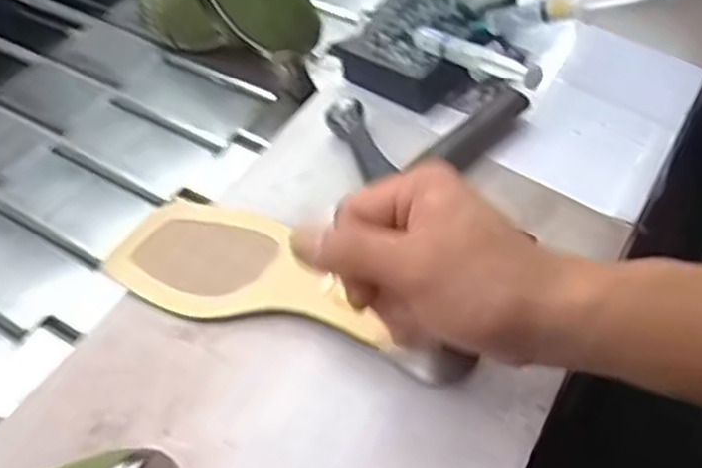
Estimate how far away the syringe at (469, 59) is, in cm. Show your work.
Edges: (412, 39), (542, 81)
True span ≈ 9.1 cm
Apparent span = √((542 − 412)² + (81 − 39)²) = 137 px
Focal length ≈ 760 px
Distance from the camera = focal length × true span / apparent span = 760 × 9.1 / 137 = 50.5 cm
